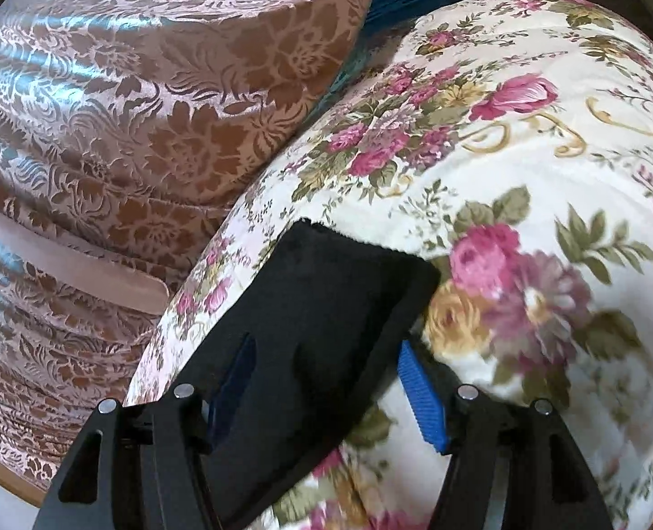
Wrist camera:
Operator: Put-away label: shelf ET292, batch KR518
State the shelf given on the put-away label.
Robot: The label gives shelf ET292.
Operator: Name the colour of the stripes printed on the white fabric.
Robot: The white fabric isn't striped; it is printed with flowers and leaves.
Operator: Depth estimate for the bedspread seen at column 525, row 192, please. Use a full sentence.
Robot: In camera coordinates, the bedspread seen at column 525, row 192 has a depth of 0.098 meters.
Operator: Give the depth of the spot at column 490, row 385 relative to the camera. Use a full sentence.
Robot: From where the picture was taken, the spot at column 490, row 385 is about 0.075 meters away.
Operator: Estimate how far the spot at column 406, row 225 lies from the spot at column 380, row 422 in the physical scene. Use a full sentence.
Robot: distance from the spot at column 380, row 422 to the spot at column 406, row 225 is roughly 0.108 meters
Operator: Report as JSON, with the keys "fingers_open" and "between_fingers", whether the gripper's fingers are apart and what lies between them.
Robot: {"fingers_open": true, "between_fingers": "folded black cloth"}
Operator: If I drew a straight line from the bedspread seen at column 525, row 192 to the spot at column 393, row 159, how long would it be? Use a full sentence.
Robot: The distance from the bedspread seen at column 525, row 192 to the spot at column 393, row 159 is 0.128 meters.
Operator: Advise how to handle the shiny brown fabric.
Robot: Pinch a loose fold gently and lift slowly so the shiny material doesn't slip or snag.
